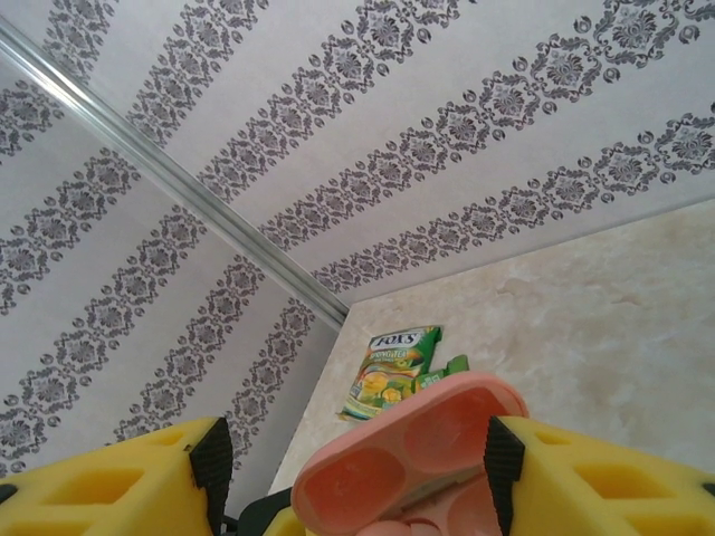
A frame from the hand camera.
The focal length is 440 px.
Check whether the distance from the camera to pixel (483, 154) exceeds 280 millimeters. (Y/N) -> Y.
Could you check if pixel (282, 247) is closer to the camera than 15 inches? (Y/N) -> N.
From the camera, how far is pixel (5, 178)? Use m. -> That's 0.596 meters.
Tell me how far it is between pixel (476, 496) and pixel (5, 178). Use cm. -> 73.4 centimeters or so.
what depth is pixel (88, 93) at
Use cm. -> Estimated at 67.1 centimeters.
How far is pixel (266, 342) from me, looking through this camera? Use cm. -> Depth: 80.2 centimeters.
